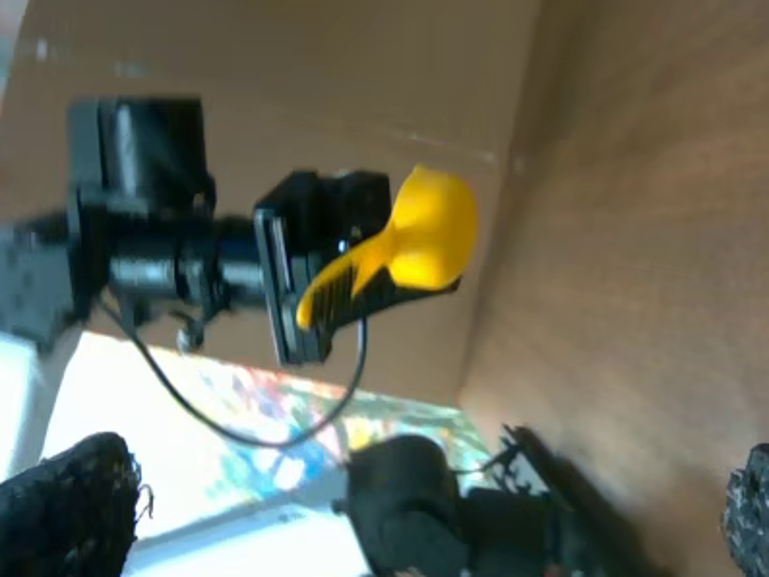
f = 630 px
i'm wondering: would 20 inches forward leave the fingertips short of the yellow scoop located at (423, 242)? Format: JSON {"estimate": false}
If I nudge the gripper to the left, will it move away from the yellow scoop located at (423, 242)? Format: JSON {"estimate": false}
